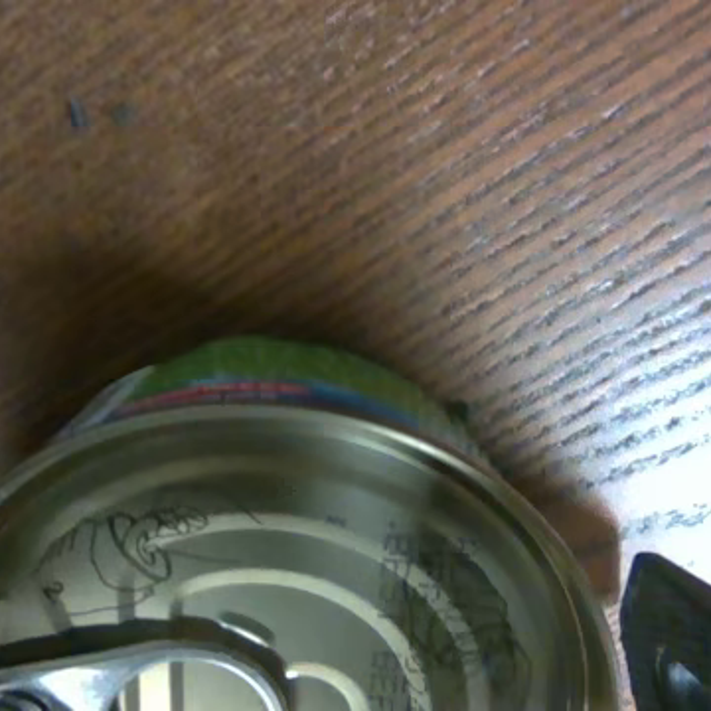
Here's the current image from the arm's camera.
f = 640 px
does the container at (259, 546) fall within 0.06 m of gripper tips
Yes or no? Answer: yes
